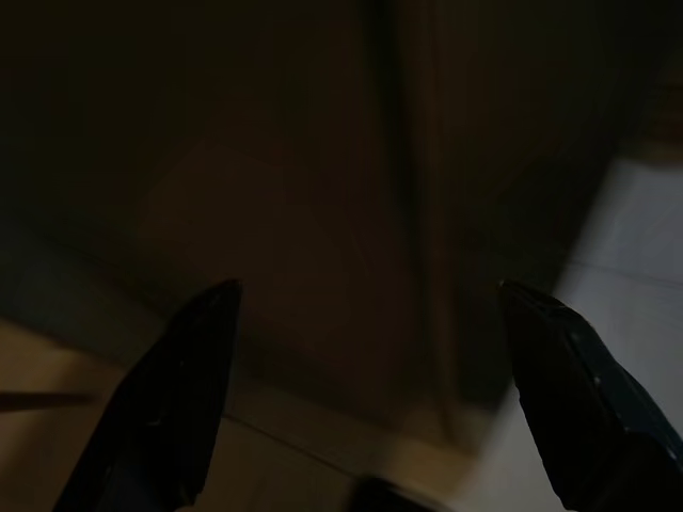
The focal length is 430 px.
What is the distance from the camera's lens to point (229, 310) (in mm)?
105

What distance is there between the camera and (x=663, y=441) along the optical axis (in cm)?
6.3

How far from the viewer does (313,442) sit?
0.837 meters

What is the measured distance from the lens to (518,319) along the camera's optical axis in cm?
9.8

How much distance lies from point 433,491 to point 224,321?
80.5 centimetres

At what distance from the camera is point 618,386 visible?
0.231ft

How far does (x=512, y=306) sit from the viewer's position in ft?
0.332

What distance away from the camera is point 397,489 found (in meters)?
0.776

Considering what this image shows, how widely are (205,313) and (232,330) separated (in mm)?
15

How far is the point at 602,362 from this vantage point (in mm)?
74

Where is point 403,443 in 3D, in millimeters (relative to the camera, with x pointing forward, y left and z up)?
(814, -119, -358)

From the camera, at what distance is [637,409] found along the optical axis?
67mm

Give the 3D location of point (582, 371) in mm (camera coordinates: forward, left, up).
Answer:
(75, -42, -20)

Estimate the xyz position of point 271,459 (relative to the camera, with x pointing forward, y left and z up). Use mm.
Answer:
(833, 138, -398)
